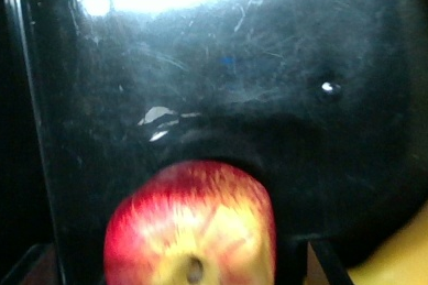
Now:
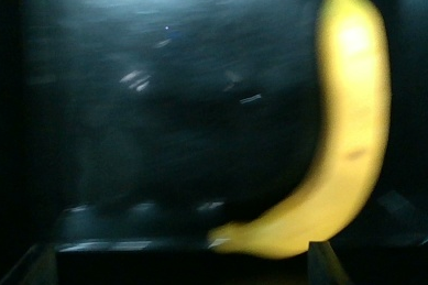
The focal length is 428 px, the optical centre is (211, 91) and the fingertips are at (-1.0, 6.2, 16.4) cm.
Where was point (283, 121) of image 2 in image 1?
[382, 111]
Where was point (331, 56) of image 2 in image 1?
out of view
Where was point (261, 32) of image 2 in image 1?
out of view
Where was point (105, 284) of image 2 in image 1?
out of view
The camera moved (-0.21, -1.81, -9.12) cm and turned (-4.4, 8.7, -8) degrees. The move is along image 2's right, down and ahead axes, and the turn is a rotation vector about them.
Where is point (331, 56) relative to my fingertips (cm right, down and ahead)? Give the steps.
Same point in image 1: out of view, so can't triangulate
Depth ≈ 27.4 cm
Right of the camera = (x − centre x) × depth / focal length = (331 − 211) × 27.4 / 428 = 7.7 cm
Down from the camera = (y − centre y) × depth / focal length = (56 − 91) × 27.4 / 428 = -2.2 cm
From the fingertips = (right, down, depth) − fingertips = (7.7, -2.2, 27.4) − (-1.0, 6.2, 16.4) = (8.7, -8.4, 11.0) cm
Would the fingertips close on that exact spot? no
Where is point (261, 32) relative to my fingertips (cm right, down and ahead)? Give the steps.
Same point in image 1: out of view, so can't triangulate
Depth ≈ 29.6 cm
Right of the camera = (x − centre x) × depth / focal length = (261 − 211) × 29.6 / 428 = 3.5 cm
Down from the camera = (y − centre y) × depth / focal length = (32 − 91) × 29.6 / 428 = -4.1 cm
From the fingertips = (right, down, depth) − fingertips = (3.5, -4.1, 29.6) − (-1.0, 6.2, 16.4) = (4.5, -10.3, 13.2) cm
Would the fingertips close on that exact spot? no
